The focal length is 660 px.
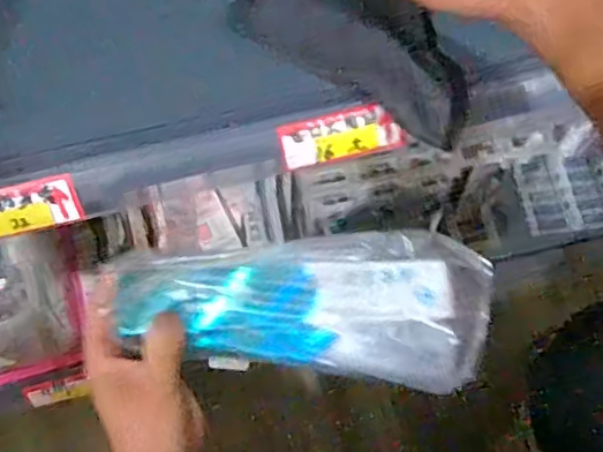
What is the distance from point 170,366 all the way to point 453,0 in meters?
0.254

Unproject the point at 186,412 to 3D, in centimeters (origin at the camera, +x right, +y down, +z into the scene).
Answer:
(-6.6, 10.7, 37.7)

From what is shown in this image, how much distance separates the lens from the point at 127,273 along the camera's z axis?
36.1 centimetres

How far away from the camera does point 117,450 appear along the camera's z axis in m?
0.375

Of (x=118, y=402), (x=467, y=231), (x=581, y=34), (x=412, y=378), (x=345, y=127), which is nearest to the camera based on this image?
(x=581, y=34)

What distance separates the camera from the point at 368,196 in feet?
1.943

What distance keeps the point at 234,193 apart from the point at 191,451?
0.481m

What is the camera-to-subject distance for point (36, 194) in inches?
17.33

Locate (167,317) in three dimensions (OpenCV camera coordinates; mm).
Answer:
(-75, 51, 366)

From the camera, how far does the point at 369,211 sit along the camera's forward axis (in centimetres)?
59.8

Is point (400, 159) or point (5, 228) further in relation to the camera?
point (400, 159)

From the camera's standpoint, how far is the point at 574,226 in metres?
0.817

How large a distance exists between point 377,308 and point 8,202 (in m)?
0.256

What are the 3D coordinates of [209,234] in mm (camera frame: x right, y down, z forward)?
(-110, 10, 778)

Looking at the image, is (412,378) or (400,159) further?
(400,159)

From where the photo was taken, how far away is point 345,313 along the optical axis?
1.294ft

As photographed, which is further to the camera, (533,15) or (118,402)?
(118,402)

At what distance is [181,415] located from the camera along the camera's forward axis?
1.230 feet

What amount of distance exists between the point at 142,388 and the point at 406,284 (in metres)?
0.166

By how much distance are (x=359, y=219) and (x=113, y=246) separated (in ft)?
1.062

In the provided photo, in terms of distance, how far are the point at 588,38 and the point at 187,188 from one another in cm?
57.0

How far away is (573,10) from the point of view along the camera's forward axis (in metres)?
0.329

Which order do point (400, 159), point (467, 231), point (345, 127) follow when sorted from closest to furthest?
point (345, 127)
point (400, 159)
point (467, 231)
